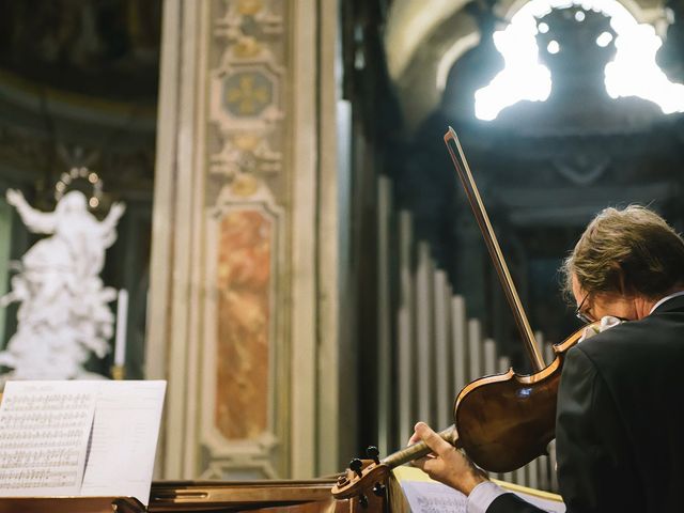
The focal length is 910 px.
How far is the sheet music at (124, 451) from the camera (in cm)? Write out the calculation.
Edges: (132, 380), (115, 496)
Physical span ≈ 32.6 cm
Span in pixels = √((132 - 115)² + (496 - 380)²) = 117 px
Distance from the camera = focal length · physical span / span in pixels = 910 · 32.6 / 117 = 253.6 cm
